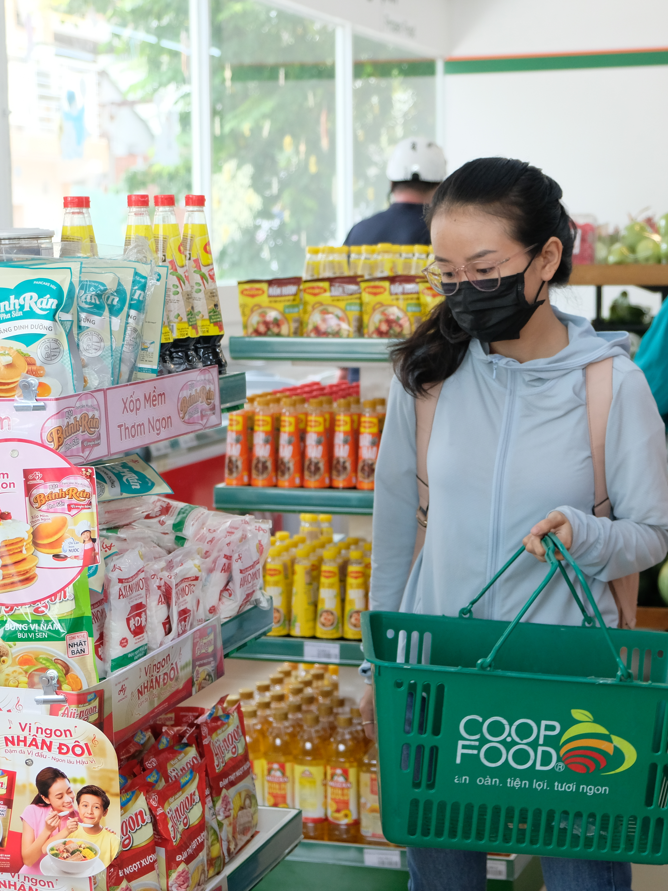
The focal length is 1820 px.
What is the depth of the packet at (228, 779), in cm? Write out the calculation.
Edge pixels: (216, 704), (243, 845)
Real size ≈ 21.1 cm
Size in the image = √((243 - 216)² + (845 - 704)²) = 144 px
Depth = focal length · real size / size in the image = 1820 · 21.1 / 144 = 266.7 cm
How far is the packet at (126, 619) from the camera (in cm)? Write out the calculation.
Edge pixels: (123, 553), (123, 667)
Real size ≈ 14.8 cm
Size in the image = 667 - 553 = 114 px
Depth = focal length · real size / size in the image = 1820 · 14.8 / 114 = 236.3 cm
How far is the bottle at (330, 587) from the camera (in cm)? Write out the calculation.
Edge pixels: (332, 547), (328, 639)
Real size ≈ 20.4 cm
Size in the image = √((332 - 328)² + (639 - 547)²) = 92 px
Depth = focal length · real size / size in the image = 1820 · 20.4 / 92 = 403.6 cm
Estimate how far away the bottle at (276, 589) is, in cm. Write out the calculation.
Edge pixels: (277, 543), (277, 635)
Real size ≈ 20.6 cm
Size in the image = 635 - 543 = 92 px
Depth = focal length · real size / size in the image = 1820 · 20.6 / 92 = 407.5 cm
